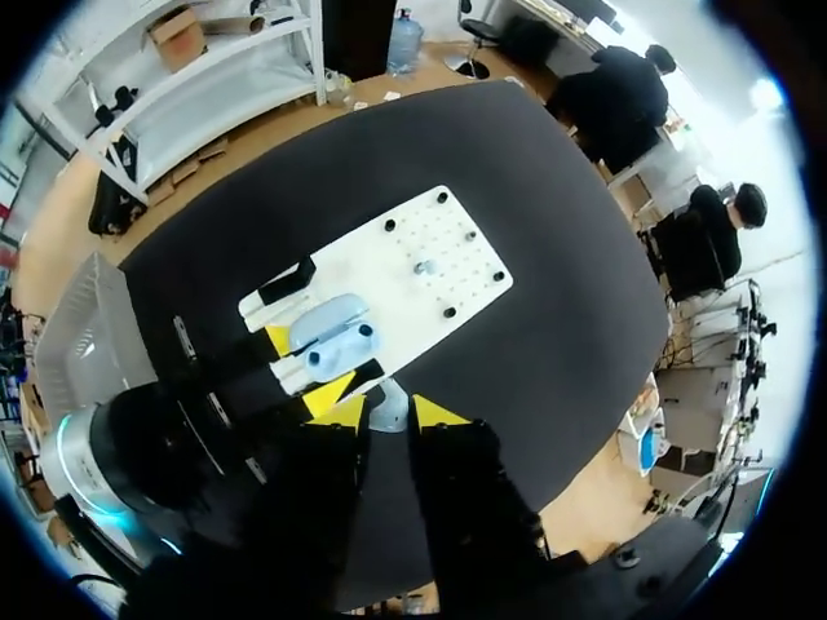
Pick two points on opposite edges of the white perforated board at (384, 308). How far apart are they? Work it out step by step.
Actual span ≈ 15.9 cm
Edge pixels: (340, 238), (415, 357)
Span in the image = √((415 - 340)² + (357 - 238)²) = 141 px
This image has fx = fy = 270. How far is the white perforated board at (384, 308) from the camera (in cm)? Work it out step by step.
Distance = focal length × actual span / span in the image = 270 × 15.9 / 141 = 30.4 cm
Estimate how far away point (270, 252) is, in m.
0.294
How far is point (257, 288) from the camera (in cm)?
28.6
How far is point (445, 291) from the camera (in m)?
0.311
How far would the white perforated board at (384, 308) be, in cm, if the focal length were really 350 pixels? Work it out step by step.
Distance = focal length × actual span / span in the image = 350 × 15.9 / 141 = 39.5 cm
